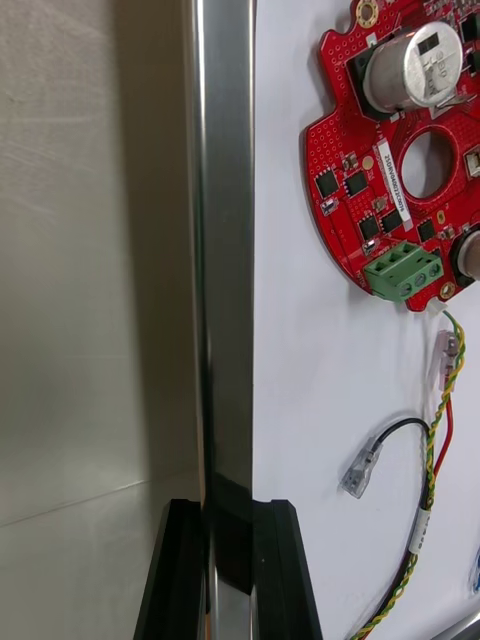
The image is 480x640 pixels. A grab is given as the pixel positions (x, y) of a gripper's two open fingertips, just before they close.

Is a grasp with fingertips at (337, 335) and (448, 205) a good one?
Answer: Yes

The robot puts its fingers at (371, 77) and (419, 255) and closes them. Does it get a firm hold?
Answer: No

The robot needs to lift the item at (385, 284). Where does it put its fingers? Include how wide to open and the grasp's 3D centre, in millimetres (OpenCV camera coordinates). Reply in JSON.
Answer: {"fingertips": [[373, 350], [429, 191]], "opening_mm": 55, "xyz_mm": [56, -15, 131]}

